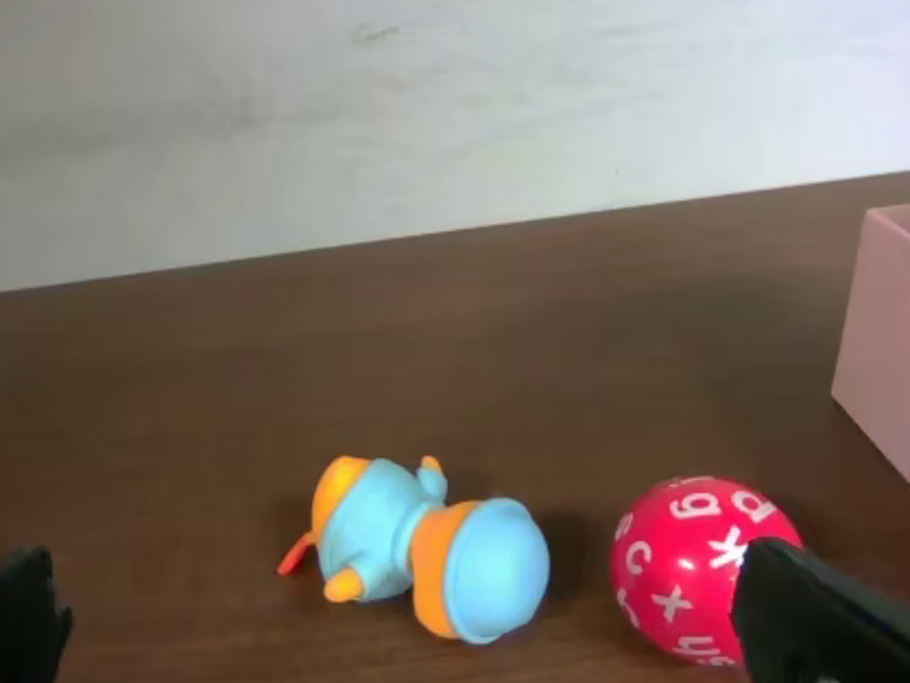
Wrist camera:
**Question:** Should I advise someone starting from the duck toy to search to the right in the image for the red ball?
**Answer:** yes

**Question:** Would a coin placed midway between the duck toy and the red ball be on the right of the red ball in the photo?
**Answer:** no

